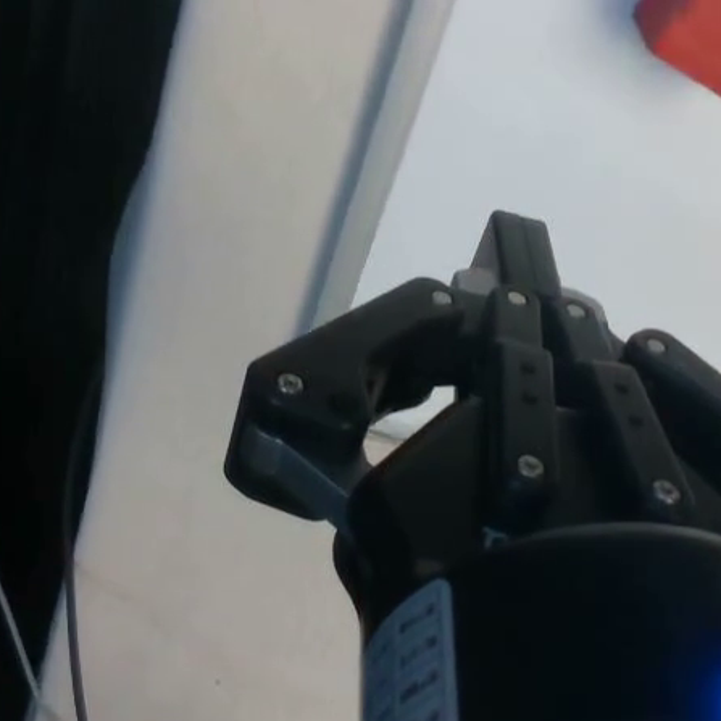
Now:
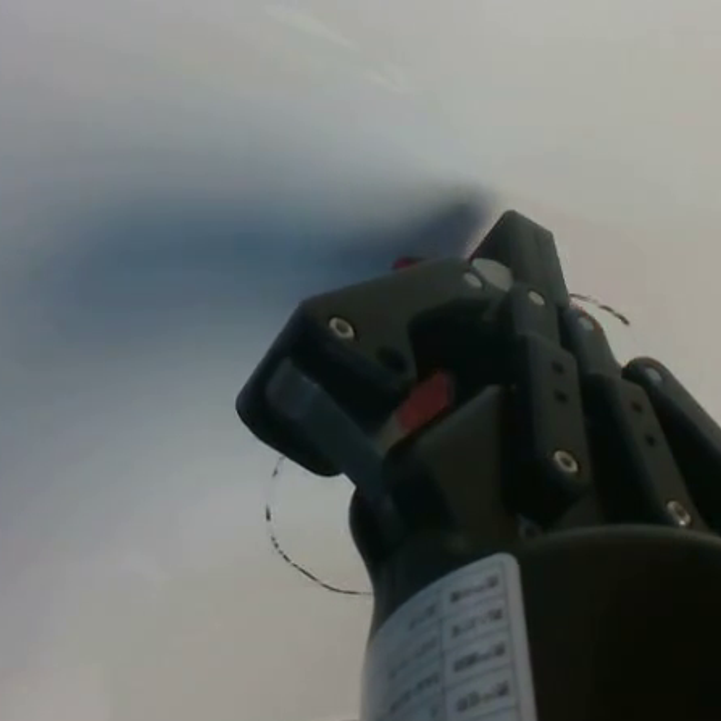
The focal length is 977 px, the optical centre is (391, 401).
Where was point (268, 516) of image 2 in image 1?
out of view
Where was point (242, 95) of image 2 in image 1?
out of view
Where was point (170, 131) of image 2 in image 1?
out of view
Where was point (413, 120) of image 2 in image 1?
out of view
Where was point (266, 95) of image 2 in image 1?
out of view
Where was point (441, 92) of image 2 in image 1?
out of view
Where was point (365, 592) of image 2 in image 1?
out of view
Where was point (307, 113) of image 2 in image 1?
out of view
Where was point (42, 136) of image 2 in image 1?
out of view
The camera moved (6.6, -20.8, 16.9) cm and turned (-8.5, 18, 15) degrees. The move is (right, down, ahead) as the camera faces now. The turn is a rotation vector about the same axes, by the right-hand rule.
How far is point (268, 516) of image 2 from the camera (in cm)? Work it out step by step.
Same point in image 1: out of view, so can't triangulate
Depth ≈ 33.6 cm
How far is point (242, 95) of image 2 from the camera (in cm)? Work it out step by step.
Same point in image 1: out of view, so can't triangulate
Depth ≈ 22.1 cm
